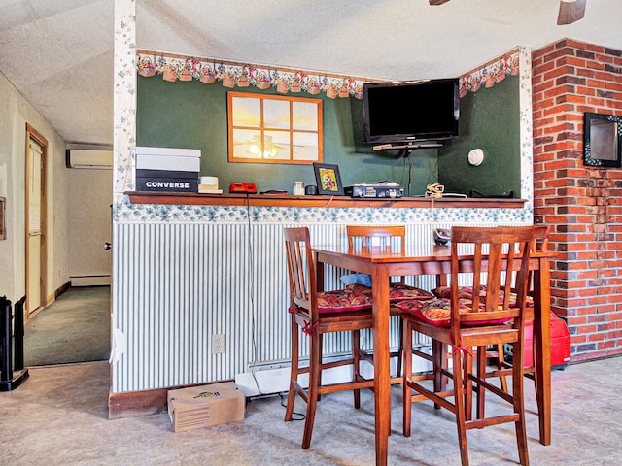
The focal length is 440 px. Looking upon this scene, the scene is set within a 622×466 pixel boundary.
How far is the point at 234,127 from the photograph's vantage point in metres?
3.73

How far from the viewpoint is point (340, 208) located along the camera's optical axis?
2.97 m

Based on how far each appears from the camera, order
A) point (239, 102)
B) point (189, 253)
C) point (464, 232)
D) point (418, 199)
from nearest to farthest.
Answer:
point (464, 232)
point (189, 253)
point (418, 199)
point (239, 102)

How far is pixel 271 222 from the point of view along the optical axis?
9.14 ft

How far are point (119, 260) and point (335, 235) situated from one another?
1.34 metres

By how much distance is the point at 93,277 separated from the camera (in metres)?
7.61

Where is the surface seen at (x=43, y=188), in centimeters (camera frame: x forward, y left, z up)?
(583, 356, 59)

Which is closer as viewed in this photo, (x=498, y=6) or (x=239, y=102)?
(x=498, y=6)

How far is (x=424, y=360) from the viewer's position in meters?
3.09

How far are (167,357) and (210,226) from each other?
81cm

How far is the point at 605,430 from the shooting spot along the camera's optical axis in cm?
221

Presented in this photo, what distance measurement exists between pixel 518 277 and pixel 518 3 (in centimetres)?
186

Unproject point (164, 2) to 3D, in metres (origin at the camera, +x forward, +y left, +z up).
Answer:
(2.67, 0.89, 1.40)

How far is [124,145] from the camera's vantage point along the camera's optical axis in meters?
2.47

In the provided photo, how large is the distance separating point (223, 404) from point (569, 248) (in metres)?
2.73

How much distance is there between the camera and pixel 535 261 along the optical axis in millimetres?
2055

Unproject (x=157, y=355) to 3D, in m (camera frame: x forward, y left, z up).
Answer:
(2.55, 0.89, -0.72)

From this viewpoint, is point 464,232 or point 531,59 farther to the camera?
point 531,59

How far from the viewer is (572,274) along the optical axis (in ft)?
10.9

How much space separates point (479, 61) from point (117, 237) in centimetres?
320

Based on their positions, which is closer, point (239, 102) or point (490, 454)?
point (490, 454)

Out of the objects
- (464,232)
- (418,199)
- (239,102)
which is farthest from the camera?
(239,102)

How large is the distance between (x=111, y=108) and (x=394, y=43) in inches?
140
